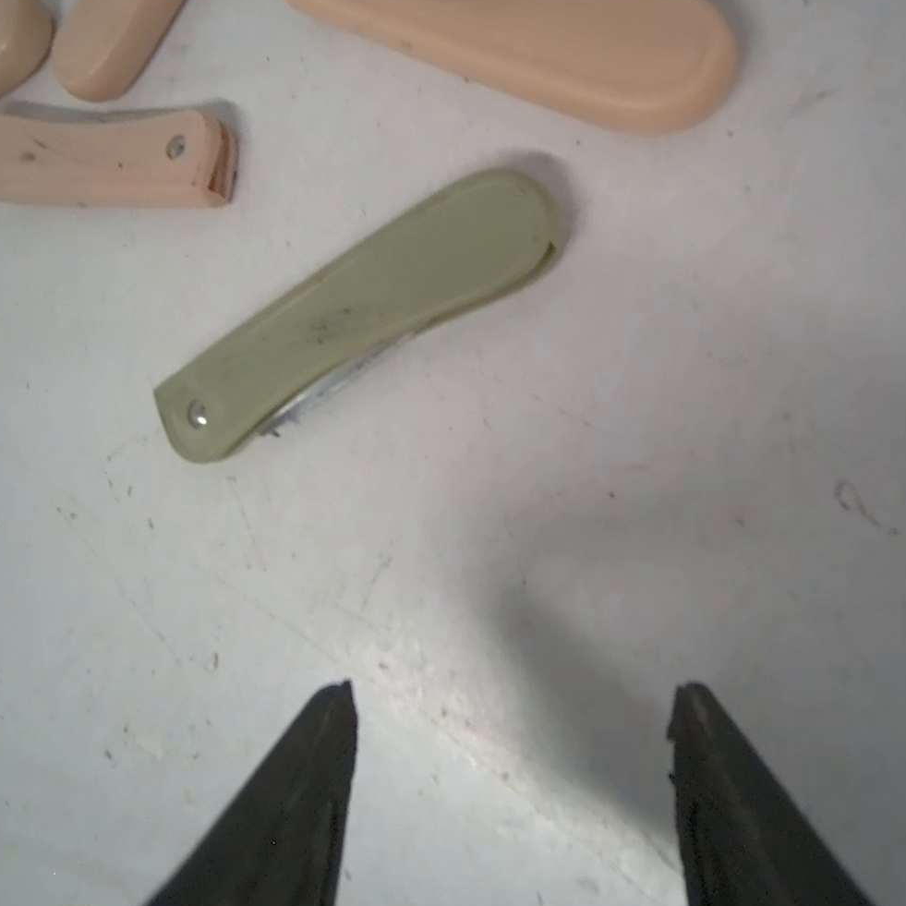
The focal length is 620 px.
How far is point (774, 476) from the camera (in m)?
0.101
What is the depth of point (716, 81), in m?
0.102
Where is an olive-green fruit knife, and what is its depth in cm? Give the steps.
Location: (360, 316)
Endpoints: (328, 263), (379, 352)
Span in the image = sqrt((379 - 328)^2 + (352 - 263)^2) = 103 px
True span: about 2.2 cm
Distance = focal length * true span / span in the image = 620 * 2.2 / 103 = 13.2 cm
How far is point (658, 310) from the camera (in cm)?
10.9
